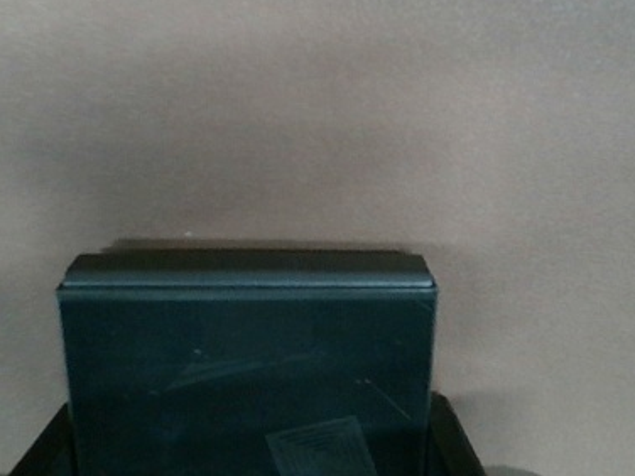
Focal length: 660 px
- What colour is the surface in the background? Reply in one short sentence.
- The surface is a greyish beige.
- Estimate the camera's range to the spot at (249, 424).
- 5.2 inches
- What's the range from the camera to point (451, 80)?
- 4.9 inches
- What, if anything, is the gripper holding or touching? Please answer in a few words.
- A dark, box-shaped object
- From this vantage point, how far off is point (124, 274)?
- 4.9 inches
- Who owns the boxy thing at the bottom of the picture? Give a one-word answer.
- Unknown
